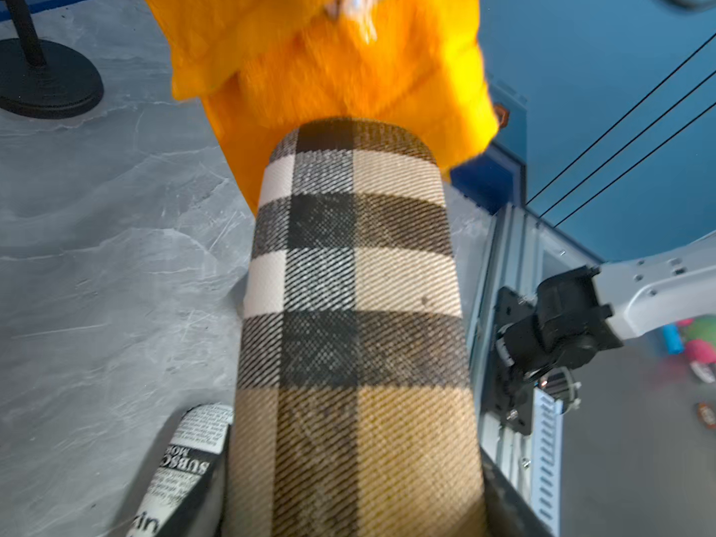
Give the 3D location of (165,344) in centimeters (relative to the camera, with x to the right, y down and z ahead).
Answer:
(-18.0, 6.6, 31.3)

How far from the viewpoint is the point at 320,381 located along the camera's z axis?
74mm

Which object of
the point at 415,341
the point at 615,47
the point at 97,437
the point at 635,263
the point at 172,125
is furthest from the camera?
the point at 615,47

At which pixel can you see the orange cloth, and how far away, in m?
(325, 50), 0.111 m

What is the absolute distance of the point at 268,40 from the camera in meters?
0.11

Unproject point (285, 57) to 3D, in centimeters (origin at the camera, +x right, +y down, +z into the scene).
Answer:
(-2.4, -6.6, 11.3)

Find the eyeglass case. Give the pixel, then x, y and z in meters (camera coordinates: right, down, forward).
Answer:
[352,338], at (-0.001, 0.015, 0.078)

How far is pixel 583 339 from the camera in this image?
0.37 m

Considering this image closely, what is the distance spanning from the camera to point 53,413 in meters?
0.26

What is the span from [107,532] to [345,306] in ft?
0.96

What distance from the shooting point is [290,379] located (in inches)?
2.92

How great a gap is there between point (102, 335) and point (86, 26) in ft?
1.41

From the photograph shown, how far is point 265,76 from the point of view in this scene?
0.384ft

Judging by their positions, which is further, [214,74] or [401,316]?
[214,74]

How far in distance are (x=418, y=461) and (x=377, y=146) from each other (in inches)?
3.09

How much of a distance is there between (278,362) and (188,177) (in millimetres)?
403

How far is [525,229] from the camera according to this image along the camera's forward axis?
0.65 meters

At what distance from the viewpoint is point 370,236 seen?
90 mm

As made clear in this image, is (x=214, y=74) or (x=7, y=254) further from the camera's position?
(x=7, y=254)
